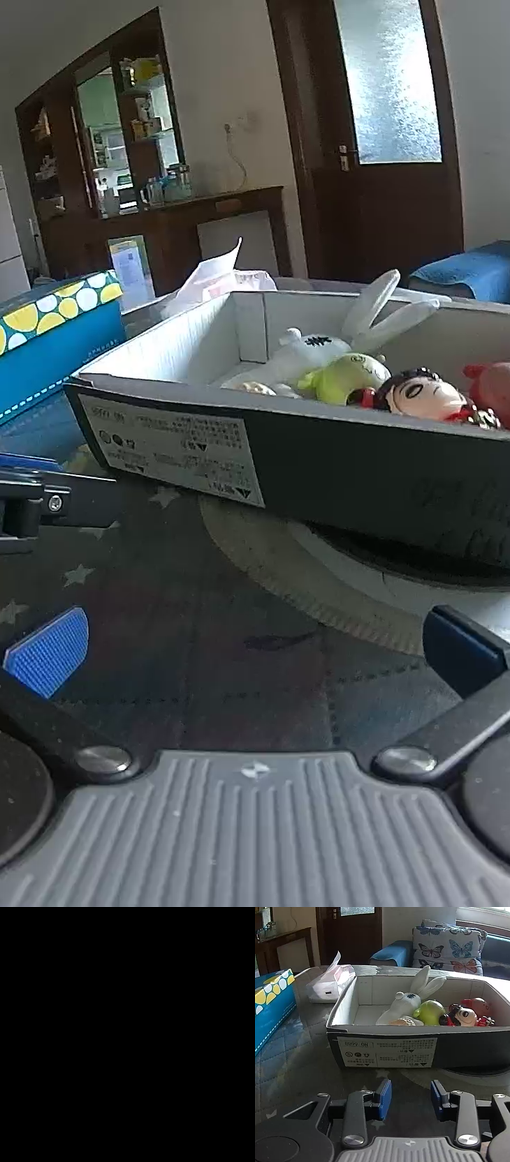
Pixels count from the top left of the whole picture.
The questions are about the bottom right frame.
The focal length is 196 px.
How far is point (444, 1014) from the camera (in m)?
0.319
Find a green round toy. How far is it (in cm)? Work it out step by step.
Position in the image: (431, 1016)
Edges: (420, 1005), (438, 1018)
Size in pixels = sqrt((438 - 420)^2 + (1018 - 1005)^2) = 22 px
Actual size: about 3.8 cm
Depth = focal length * actual size / size in pixels = 196 * 3.8 / 22 = 33.9 cm
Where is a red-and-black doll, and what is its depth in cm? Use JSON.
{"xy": [465, 1016], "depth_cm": 29.9}
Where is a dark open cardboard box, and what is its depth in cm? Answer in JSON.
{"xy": [428, 1048], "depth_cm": 24.0}
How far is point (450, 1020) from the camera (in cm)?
30.1
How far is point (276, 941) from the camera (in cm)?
152.9
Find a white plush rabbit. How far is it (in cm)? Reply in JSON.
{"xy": [406, 1004], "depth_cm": 32.5}
